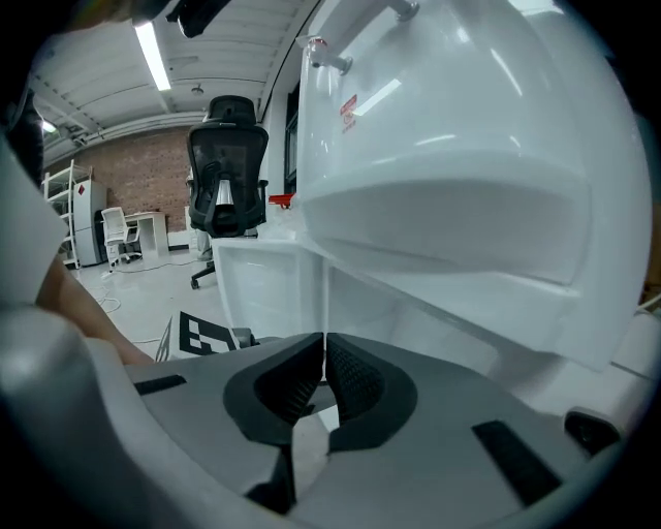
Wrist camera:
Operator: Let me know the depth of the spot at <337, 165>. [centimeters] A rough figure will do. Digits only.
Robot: 17
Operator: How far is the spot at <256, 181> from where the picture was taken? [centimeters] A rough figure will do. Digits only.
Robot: 93
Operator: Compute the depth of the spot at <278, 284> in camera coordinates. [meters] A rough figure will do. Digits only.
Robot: 0.34
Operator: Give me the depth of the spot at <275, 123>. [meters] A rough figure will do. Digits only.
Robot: 1.78
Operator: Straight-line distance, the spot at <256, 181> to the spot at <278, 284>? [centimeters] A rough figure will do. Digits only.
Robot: 91
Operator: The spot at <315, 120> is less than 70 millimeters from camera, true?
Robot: No.
